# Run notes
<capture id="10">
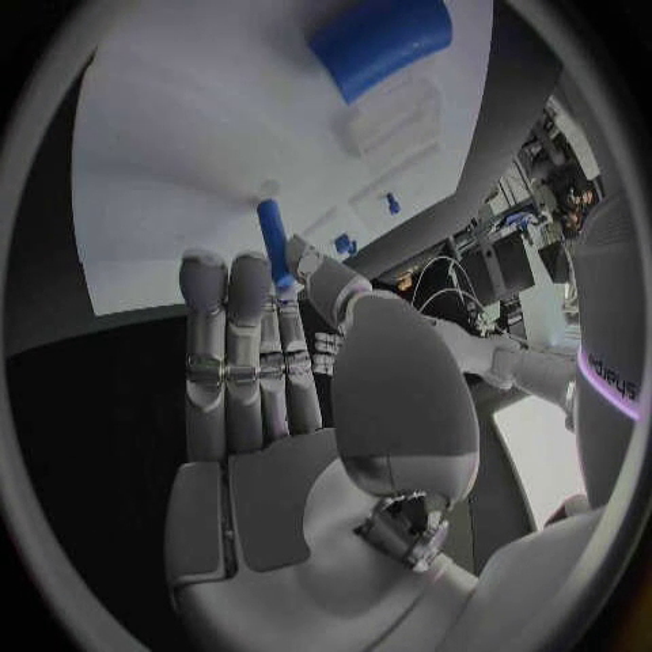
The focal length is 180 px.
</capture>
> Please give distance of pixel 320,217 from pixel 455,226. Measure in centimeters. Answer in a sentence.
The distance separating pixel 320,217 and pixel 455,226 is roughly 54.4 cm.
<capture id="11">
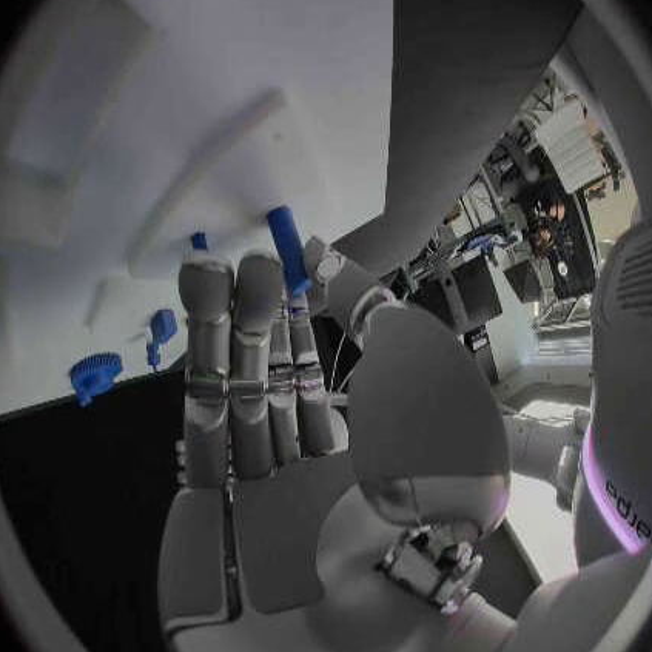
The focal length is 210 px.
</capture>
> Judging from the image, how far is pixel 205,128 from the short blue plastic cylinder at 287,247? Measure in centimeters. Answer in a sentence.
The straight-line distance between pixel 205,128 and the short blue plastic cylinder at 287,247 is 6.7 cm.
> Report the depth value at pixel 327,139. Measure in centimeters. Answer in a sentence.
Pixel 327,139 lies at roughly 9.5 cm from the camera.
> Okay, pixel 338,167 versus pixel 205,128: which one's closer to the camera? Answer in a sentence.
Between pixel 338,167 and pixel 205,128, the one closer to the camera is pixel 205,128.
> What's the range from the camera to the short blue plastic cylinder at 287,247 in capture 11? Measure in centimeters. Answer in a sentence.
Measured from the camera, the short blue plastic cylinder at 287,247 in capture 11 is 11.6 cm away.
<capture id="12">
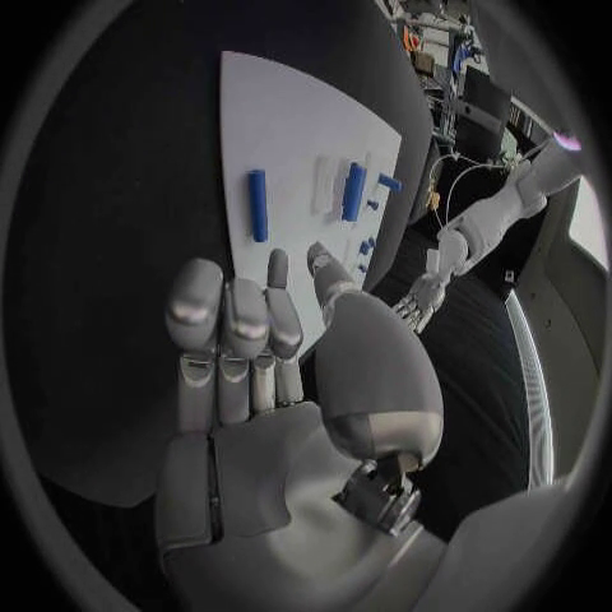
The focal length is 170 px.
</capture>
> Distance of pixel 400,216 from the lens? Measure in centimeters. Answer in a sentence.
Pixel 400,216 lies at roughly 53.2 cm from the camera.
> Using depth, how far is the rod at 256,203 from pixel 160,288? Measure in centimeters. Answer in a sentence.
The segment joining the rod at 256,203 and pixel 160,288 has a length of 10.0 cm.
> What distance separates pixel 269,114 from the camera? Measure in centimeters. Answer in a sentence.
Pixel 269,114 sits 10.9 cm from the camera.
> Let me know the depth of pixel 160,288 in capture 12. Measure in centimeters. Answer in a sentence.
Measured from the camera, pixel 160,288 in capture 12 is 11.4 cm away.
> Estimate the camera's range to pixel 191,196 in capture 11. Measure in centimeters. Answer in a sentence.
The scene depth at pixel 191,196 in capture 11 is 7.8 cm.
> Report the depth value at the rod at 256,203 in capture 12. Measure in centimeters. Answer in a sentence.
The scene depth at the rod at 256,203 in capture 12 is 12.8 cm.
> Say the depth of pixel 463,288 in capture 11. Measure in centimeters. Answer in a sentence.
Looking through the camera, pixel 463,288 in capture 11 is about 102.0 cm away.
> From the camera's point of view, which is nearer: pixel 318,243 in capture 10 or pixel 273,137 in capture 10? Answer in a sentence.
Between pixel 318,243 in capture 10 and pixel 273,137 in capture 10, the one that comes first in depth is pixel 273,137 in capture 10.
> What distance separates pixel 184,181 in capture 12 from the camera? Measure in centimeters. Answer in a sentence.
The photo places pixel 184,181 in capture 12 at a depth of 9.4 cm.
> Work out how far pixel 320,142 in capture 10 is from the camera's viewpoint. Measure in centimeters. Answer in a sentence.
The depth of pixel 320,142 in capture 10 is 10.4 cm.
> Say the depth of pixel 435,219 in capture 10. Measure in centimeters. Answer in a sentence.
The photo places pixel 435,219 in capture 10 at a depth of 35.4 cm.
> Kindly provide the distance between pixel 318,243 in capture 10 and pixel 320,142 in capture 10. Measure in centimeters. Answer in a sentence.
The straight-line distance between pixel 318,243 in capture 10 and pixel 320,142 in capture 10 is 14.5 cm.
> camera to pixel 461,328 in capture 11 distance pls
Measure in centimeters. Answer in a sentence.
The scene depth at pixel 461,328 in capture 11 is 103.6 cm.
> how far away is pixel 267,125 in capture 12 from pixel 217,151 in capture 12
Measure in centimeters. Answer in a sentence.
Measured point to point, pixel 217,151 in capture 12 and pixel 267,125 in capture 12 are 4.6 cm apart.
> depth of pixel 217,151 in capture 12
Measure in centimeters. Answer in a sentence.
Judging by eye, pixel 217,151 in capture 12 is 10.1 cm from the camera.
